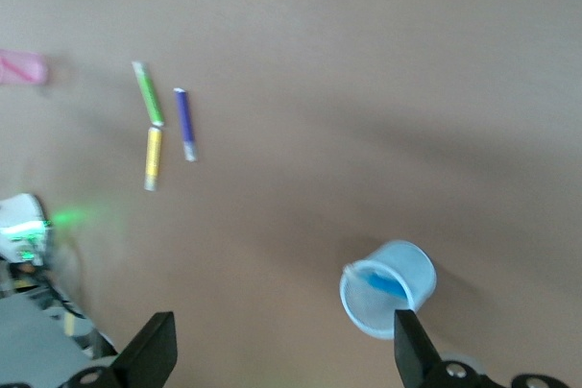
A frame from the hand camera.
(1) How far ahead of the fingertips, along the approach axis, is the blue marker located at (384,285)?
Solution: Looks like 30.0 cm.
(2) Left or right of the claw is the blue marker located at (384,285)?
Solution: My answer: right.
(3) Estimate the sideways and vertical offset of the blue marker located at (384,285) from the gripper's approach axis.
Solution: Shift 11.0 cm right and 11.0 cm down.
